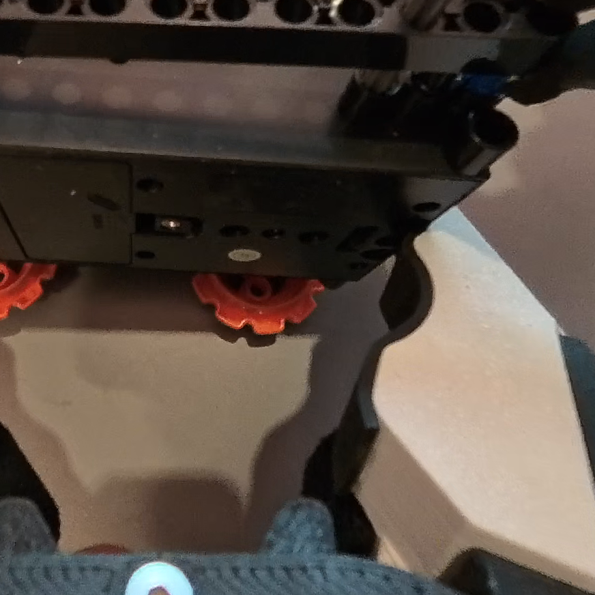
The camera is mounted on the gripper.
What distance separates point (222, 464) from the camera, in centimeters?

Approx. 17.0 centimeters

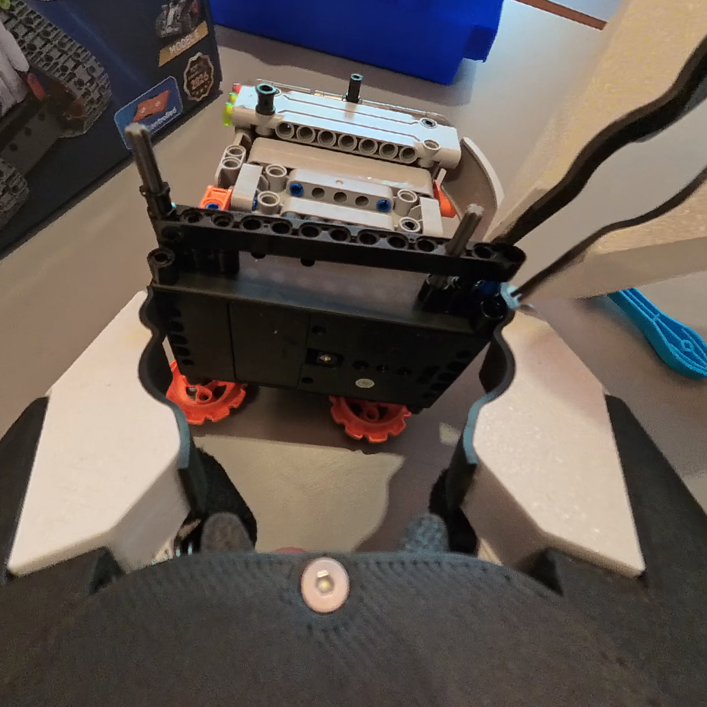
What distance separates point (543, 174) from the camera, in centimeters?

Approx. 9.4 centimeters

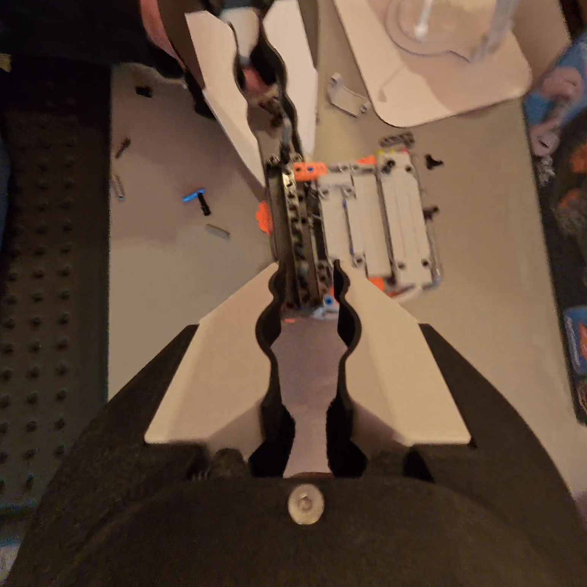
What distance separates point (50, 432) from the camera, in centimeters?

Approx. 26.2 centimeters

